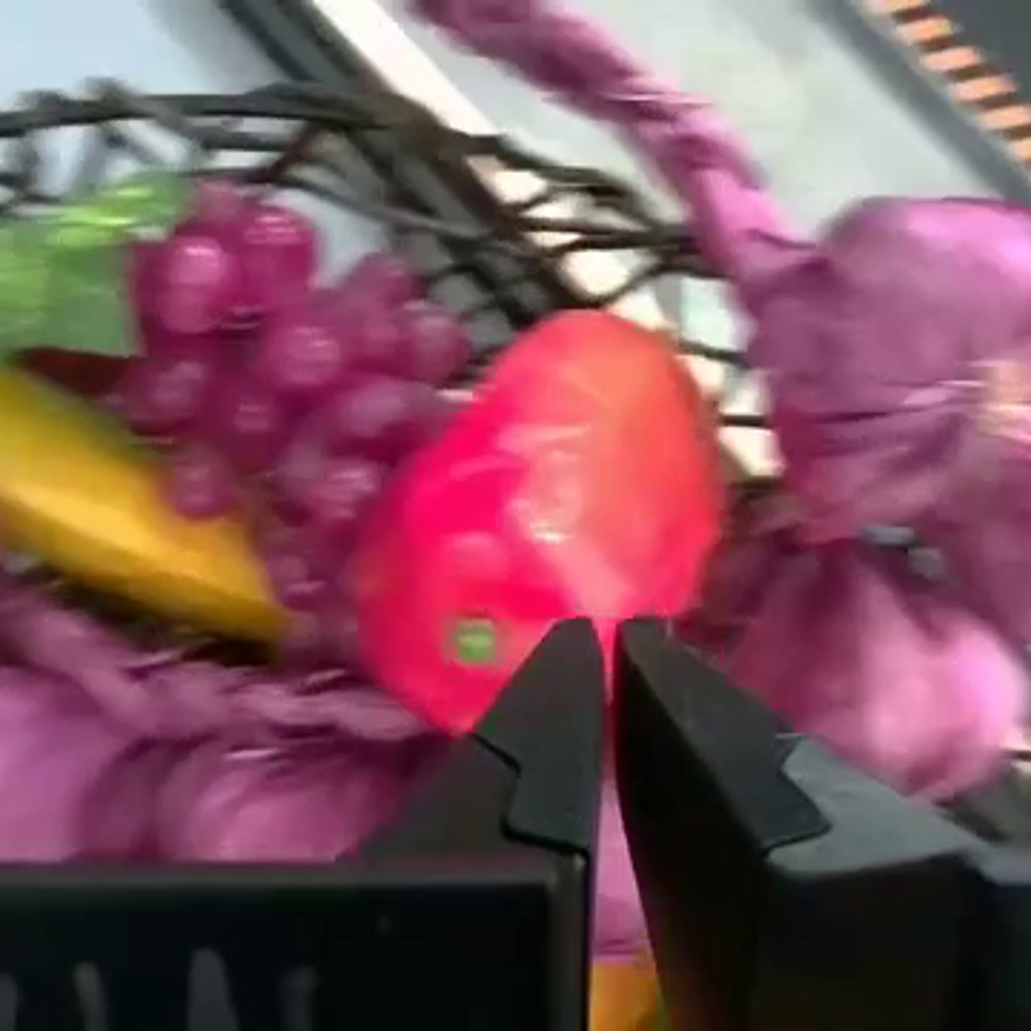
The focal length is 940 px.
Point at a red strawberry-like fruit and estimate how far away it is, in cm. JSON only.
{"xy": [542, 516], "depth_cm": 13.5}
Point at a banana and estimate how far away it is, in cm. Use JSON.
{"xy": [55, 471], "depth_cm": 16.7}
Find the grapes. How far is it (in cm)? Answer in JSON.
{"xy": [279, 336], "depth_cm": 17.1}
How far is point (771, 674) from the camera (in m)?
0.148
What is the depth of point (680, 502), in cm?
15.2
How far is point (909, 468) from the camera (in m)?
0.125
